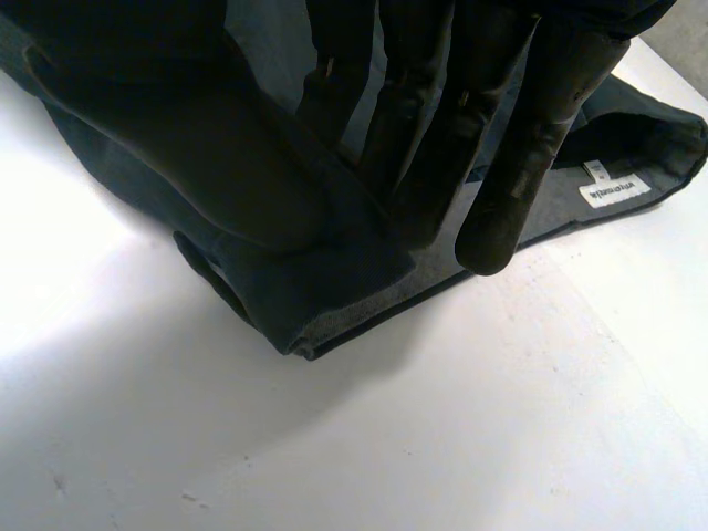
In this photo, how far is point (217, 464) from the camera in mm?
120

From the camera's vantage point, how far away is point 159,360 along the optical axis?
0.13 metres

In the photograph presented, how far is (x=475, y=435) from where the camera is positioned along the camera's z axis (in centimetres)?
15.7

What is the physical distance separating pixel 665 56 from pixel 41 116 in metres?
0.74

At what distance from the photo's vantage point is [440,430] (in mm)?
153

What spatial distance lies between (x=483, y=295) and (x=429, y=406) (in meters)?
0.06

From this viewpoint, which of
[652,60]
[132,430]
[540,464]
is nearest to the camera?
[132,430]

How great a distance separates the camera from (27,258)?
0.417 feet

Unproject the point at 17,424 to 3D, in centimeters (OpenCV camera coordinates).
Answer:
(-8.3, 4.1, 10.8)

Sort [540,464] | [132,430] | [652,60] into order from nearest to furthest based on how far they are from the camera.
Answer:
[132,430] < [540,464] < [652,60]

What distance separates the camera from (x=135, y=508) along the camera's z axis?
0.355 ft

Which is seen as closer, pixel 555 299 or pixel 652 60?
pixel 555 299

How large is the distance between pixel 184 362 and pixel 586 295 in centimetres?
19.9

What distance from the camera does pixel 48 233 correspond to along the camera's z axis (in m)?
0.13

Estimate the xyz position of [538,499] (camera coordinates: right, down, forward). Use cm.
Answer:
(6.7, 8.5, 15.5)

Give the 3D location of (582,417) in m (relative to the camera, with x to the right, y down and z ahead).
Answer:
(0.099, 0.066, 0.184)

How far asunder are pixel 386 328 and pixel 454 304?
0.04m

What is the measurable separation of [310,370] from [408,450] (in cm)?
4.2

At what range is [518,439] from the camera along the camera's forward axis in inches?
6.48

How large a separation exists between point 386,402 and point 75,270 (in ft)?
0.35

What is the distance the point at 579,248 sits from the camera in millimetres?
245

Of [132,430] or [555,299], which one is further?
[555,299]
